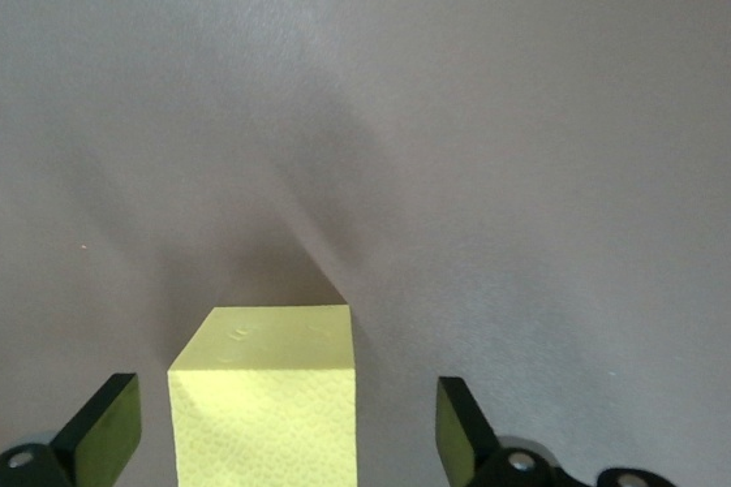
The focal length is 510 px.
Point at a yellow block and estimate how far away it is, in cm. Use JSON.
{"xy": [261, 383], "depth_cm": 16.2}
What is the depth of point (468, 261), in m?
0.214
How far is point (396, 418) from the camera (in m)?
0.227
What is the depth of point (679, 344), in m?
0.216
